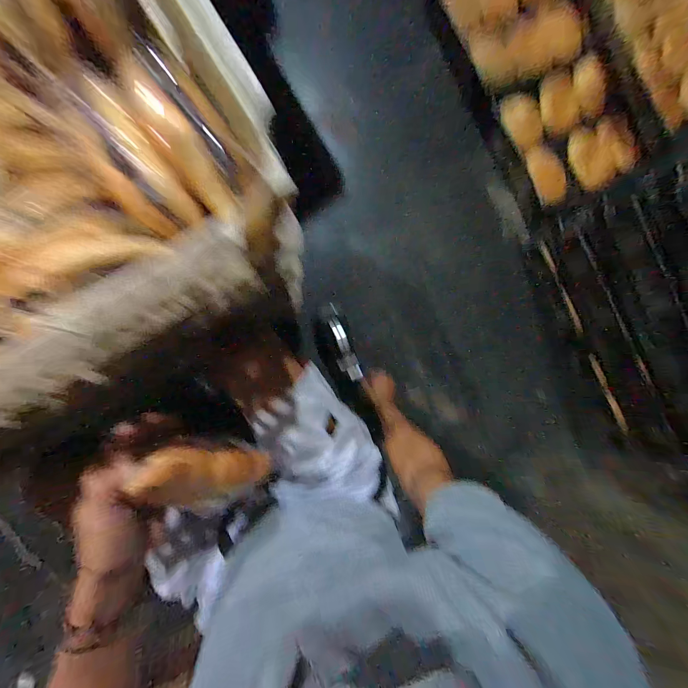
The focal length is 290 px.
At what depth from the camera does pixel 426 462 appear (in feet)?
1.53

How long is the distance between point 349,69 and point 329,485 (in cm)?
79.1

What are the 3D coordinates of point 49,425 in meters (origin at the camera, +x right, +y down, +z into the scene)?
(-0.262, 0.073, 0.260)

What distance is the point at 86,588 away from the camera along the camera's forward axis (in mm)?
231

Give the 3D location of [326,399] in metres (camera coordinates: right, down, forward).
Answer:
(-0.027, 0.086, 0.453)

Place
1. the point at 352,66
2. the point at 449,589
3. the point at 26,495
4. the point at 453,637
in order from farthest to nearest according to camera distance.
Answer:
the point at 352,66, the point at 26,495, the point at 449,589, the point at 453,637

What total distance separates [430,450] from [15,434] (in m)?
0.49

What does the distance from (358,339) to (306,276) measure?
0.20m

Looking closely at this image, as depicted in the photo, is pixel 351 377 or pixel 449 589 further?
pixel 351 377

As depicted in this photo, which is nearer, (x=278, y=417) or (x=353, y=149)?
(x=278, y=417)

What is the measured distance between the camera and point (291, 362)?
0.40 metres

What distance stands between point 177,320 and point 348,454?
1.016 feet

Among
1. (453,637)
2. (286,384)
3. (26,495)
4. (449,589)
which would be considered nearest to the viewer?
(453,637)

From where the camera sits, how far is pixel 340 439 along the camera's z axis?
43.7cm

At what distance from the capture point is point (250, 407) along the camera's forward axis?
382 millimetres

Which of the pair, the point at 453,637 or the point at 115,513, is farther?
the point at 115,513

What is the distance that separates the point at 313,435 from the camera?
413mm

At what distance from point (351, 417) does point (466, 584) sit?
0.933 feet

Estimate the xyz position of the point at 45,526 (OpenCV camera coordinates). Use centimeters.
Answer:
(-25.8, 15.8, 25.3)

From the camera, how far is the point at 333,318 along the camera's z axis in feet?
2.42

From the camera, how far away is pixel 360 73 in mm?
590

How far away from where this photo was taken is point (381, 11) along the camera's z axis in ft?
1.69

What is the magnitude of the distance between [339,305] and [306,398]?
363 mm
